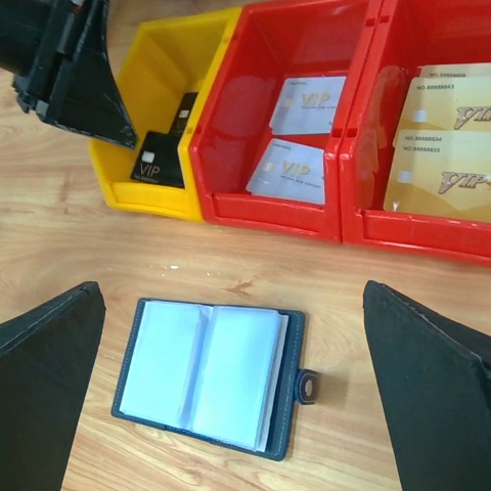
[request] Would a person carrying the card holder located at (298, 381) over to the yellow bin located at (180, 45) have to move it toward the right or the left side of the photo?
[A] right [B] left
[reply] B
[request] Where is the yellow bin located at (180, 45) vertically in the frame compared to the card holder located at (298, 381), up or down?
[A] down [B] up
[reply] B
